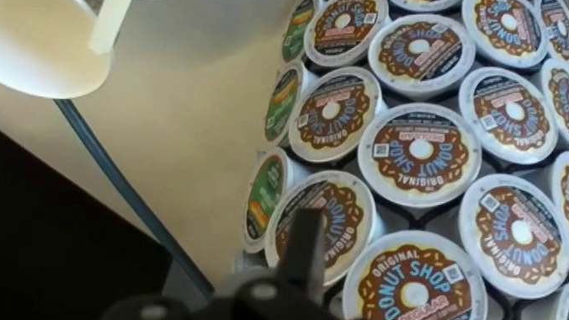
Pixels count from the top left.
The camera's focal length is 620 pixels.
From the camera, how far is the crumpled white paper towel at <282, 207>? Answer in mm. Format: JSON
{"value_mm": null}
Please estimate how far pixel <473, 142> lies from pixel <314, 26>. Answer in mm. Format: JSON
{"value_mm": 125}
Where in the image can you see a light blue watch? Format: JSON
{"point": null}
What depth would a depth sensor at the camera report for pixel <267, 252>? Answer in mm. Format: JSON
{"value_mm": 260}
